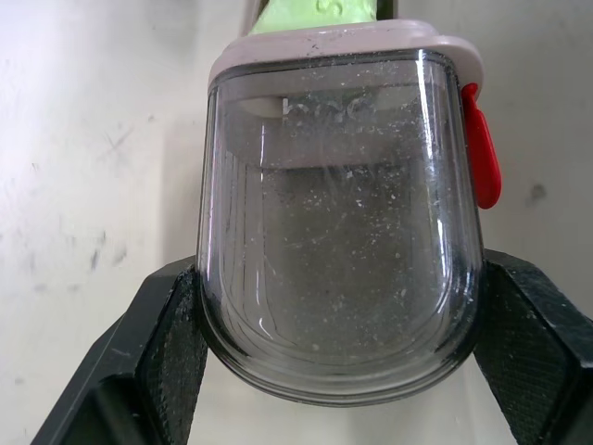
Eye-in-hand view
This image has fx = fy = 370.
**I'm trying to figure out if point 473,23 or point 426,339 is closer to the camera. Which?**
Going with point 426,339.

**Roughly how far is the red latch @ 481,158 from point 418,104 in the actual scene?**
Around 2.2 cm, point to point.

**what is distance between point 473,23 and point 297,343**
Estimated: 13.9 cm.

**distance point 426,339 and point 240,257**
About 4.2 cm, straight-line.

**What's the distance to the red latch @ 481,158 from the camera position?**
It's about 8.9 cm away.

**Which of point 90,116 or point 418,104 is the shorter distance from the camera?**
The nearer one is point 418,104.

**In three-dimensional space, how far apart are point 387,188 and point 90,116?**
~13.5 cm

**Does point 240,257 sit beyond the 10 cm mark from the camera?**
No.

